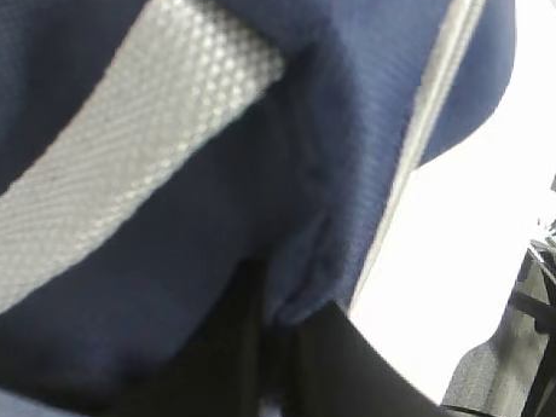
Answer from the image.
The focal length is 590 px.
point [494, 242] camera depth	47.9 cm
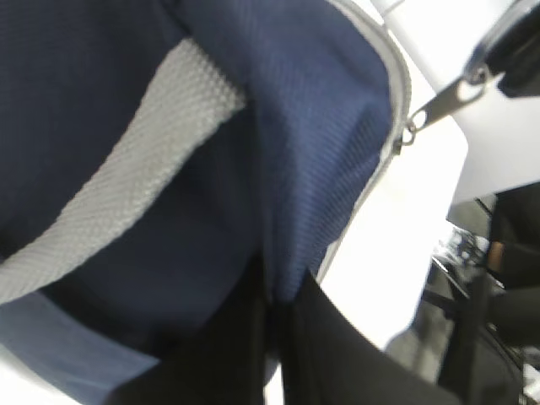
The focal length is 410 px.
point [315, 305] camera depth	9.0 cm
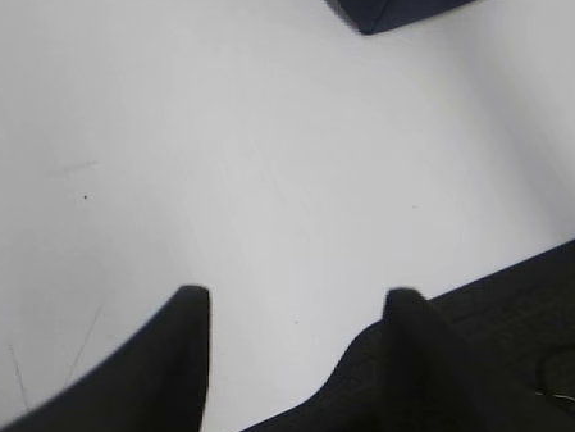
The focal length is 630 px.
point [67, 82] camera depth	41.9 cm
